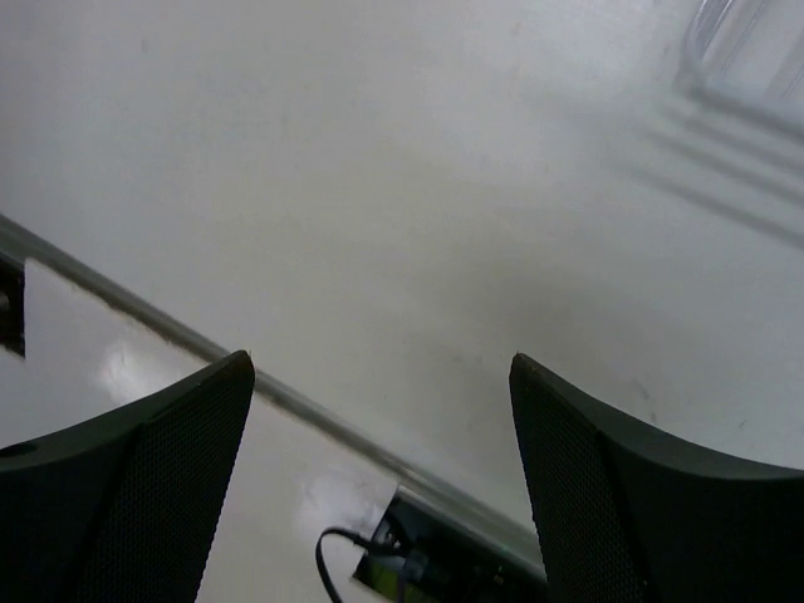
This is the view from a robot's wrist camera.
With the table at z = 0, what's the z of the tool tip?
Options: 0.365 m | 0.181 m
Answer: 0.181 m
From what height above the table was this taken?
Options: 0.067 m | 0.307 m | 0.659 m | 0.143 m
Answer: 0.307 m
